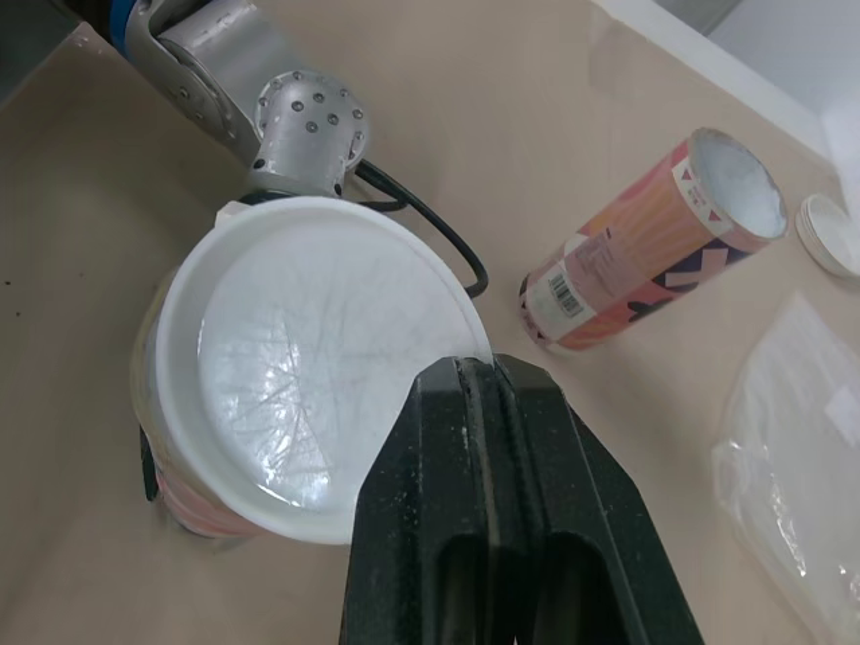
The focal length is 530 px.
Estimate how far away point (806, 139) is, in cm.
73.2
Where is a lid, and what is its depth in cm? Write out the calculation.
Location: (305, 315)
Edge pixels: (203, 482), (403, 227)
Apparent span = √((403 − 203)² + (482 − 227)²) = 324 px
True span ≈ 6.4 cm
Depth = focal length × true span ÷ apparent span = 530 × 6.4 ÷ 324 = 10.5 cm
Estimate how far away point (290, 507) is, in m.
0.104
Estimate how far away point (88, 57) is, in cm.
28.7
